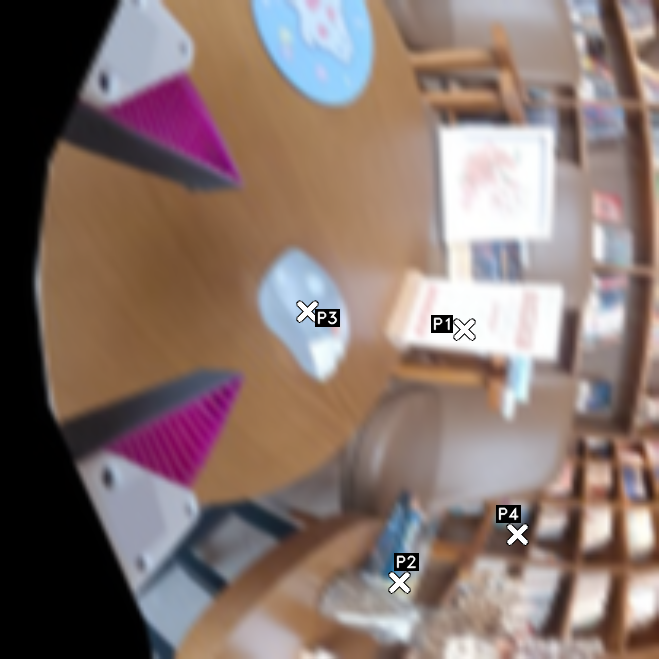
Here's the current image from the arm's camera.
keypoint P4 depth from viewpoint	244.2 cm
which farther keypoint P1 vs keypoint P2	keypoint P2
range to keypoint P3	30.8 cm
